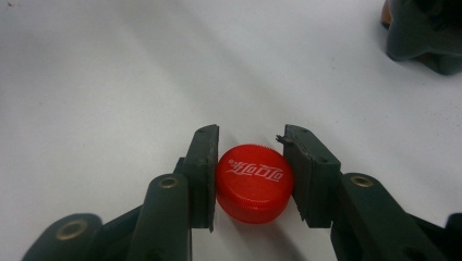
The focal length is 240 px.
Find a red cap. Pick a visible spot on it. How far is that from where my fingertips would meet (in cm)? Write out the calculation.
Where the fingertips would meet: pixel (249, 144), depth ≈ 11.2 cm
Red cap: pixel (254, 171), depth ≈ 7.5 cm
Ahead = object depth - fingertip depth = 7.5 - 11.2 = -3.7 cm
Right of the fingertips ≈ -0.1 cm
Down from the fingertips ≈ 0.6 cm
Straight-line distance = √(ahead² + right² + down²) = √((-3.7)² + (-0.1)² + 0.6²) = 3.7 cm
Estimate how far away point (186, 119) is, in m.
0.126
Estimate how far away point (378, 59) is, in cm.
13.3
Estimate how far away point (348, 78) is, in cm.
12.9
